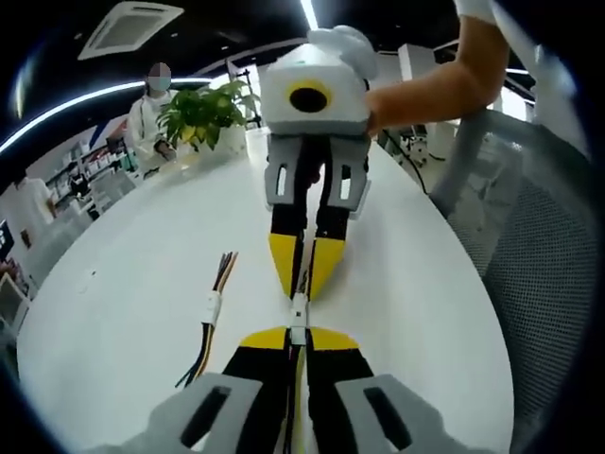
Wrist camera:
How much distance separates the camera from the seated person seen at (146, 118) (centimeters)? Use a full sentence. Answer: The seated person seen at (146, 118) appears at a camera distance of 86.0 cm.
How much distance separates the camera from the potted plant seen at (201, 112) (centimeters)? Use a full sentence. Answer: The potted plant seen at (201, 112) appears at a camera distance of 50.1 cm.
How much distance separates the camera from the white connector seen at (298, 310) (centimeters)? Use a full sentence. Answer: The white connector seen at (298, 310) appears at a camera distance of 13.4 cm.
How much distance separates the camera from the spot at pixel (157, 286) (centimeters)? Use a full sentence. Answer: The spot at pixel (157, 286) appears at a camera distance of 19.1 cm.
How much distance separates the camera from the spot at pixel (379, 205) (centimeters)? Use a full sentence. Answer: The spot at pixel (379, 205) appears at a camera distance of 26.2 cm.
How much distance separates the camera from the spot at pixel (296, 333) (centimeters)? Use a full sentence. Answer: The spot at pixel (296, 333) appears at a camera distance of 11.9 cm.
